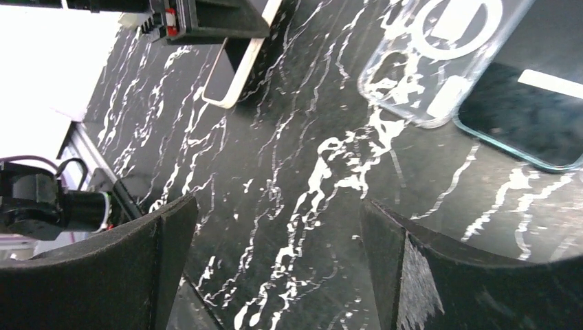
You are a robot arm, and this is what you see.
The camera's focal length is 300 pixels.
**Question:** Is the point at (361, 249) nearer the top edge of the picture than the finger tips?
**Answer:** no

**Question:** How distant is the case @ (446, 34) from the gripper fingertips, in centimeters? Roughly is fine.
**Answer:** 18 cm

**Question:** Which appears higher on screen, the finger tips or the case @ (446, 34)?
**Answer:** the case @ (446, 34)

